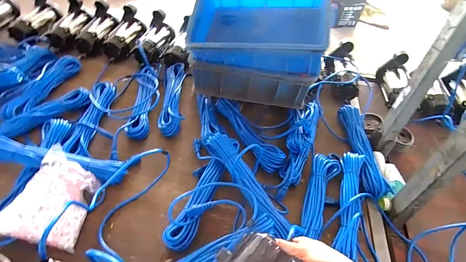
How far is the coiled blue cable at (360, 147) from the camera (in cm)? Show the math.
Edges: (344, 105), (380, 197)
True span ≈ 32.2 cm
Span in pixels = √((380 - 344)² + (197 - 105)²) = 99 px
Focal length ≈ 270 px
Distance from the camera = focal length · true span / span in pixels = 270 · 32.2 / 99 = 87.8 cm
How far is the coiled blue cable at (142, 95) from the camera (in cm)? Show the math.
Edges: (153, 67), (133, 139)
True span ≈ 26.4 cm
Span in pixels = √((153 - 133)² + (139 - 67)²) = 75 px
Distance from the camera = focal length · true span / span in pixels = 270 · 26.4 / 75 = 95.0 cm
